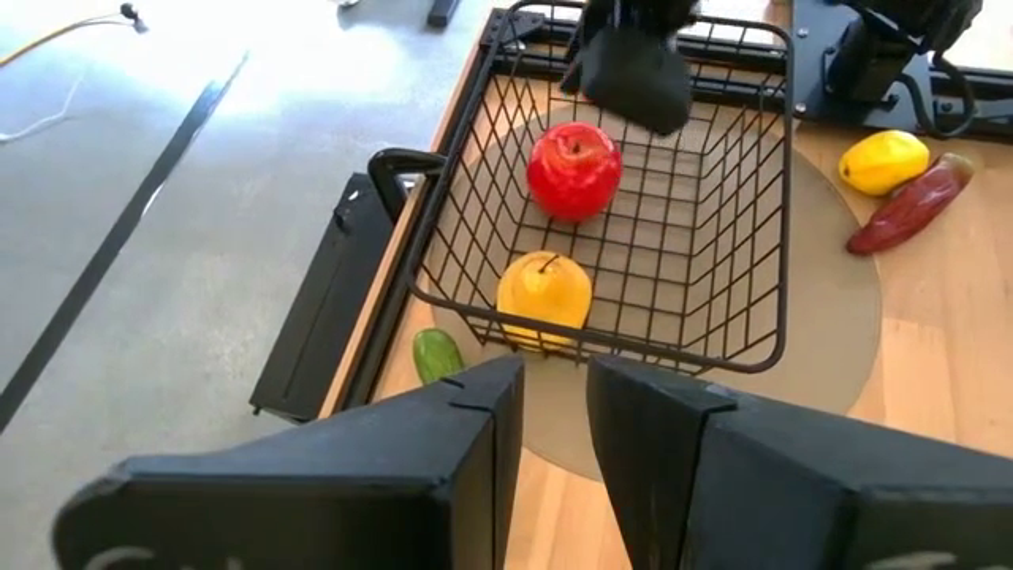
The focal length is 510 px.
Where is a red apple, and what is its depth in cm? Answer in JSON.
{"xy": [575, 165], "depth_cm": 42.9}
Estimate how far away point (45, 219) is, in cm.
157.2
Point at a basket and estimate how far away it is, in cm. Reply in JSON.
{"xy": [681, 252], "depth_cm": 45.0}
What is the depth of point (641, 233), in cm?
46.4
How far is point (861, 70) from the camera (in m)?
0.45
